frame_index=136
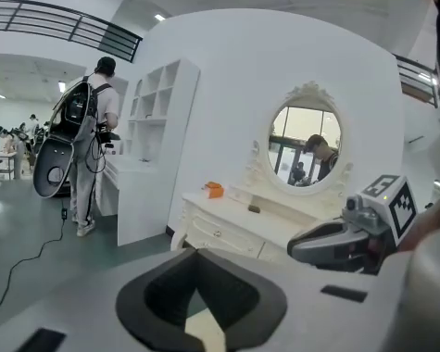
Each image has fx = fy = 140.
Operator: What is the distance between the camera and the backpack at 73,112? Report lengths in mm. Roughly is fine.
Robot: About 631 millimeters.
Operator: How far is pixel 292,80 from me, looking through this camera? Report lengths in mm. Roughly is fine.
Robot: About 815 millimeters.
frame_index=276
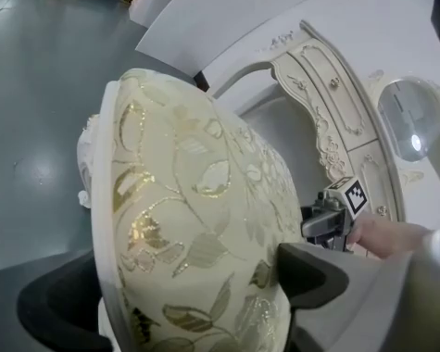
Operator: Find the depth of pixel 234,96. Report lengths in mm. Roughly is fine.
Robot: About 993 millimeters.
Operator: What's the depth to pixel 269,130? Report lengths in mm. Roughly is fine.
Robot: About 912 millimeters.
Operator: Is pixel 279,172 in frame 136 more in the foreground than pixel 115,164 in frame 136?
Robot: Yes.
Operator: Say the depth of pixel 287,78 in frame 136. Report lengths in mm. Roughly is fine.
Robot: About 830 millimeters.
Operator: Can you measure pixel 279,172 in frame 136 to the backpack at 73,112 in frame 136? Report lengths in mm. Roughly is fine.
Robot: About 1515 millimeters.
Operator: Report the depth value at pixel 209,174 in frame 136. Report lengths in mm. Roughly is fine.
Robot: About 1195 millimeters.
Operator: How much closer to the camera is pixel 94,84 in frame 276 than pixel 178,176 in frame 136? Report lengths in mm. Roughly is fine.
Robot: 1033 millimeters.
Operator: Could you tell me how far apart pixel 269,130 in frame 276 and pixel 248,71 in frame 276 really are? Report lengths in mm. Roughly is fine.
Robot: About 464 millimeters.
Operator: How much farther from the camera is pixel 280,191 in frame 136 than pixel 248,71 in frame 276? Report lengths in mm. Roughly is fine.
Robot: 341 millimeters.
